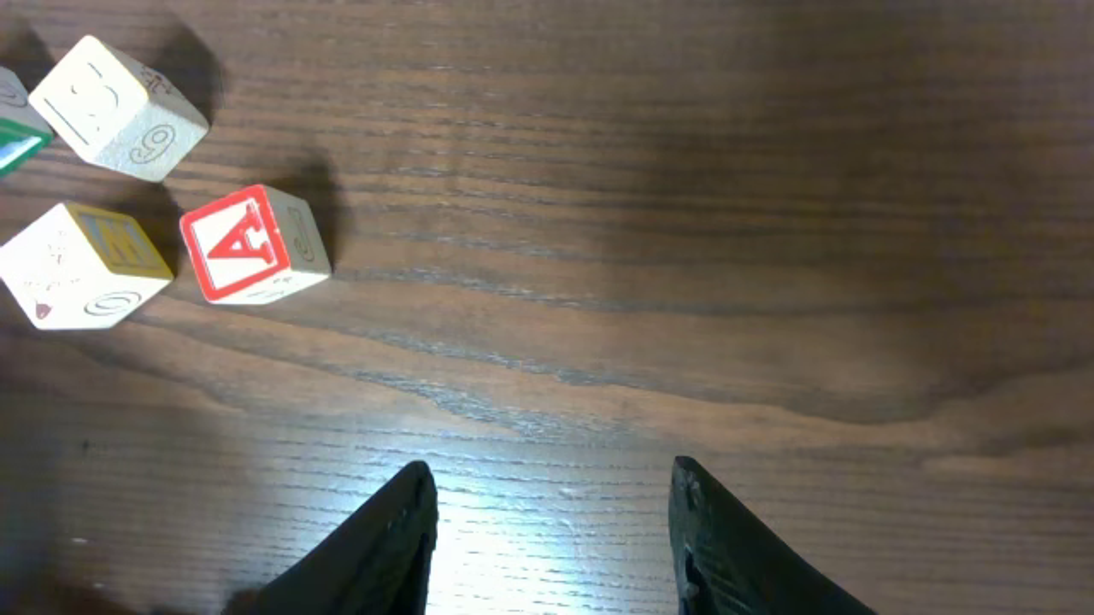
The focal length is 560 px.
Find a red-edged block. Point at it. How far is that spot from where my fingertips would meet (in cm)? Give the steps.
Where the fingertips would meet: pixel (540, 508), depth ~ 9.5 cm
Red-edged block: pixel (248, 233), depth ~ 17.0 cm
Forward = object depth - fingertip depth = 17.0 - 9.5 = 7.5 cm
Right of the fingertips ~ -9.0 cm
Down from the fingertips ~ -5.7 cm
Distance = sqrt(forward**2 + right**2 + down**2) = sqrt(7.5**2 + (-9.0)**2 + (-5.7)**2) = 13.0 cm
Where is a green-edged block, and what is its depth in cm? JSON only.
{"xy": [31, 137], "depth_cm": 20.0}
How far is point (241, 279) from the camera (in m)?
0.171
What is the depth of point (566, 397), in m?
0.193
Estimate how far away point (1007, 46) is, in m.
0.185
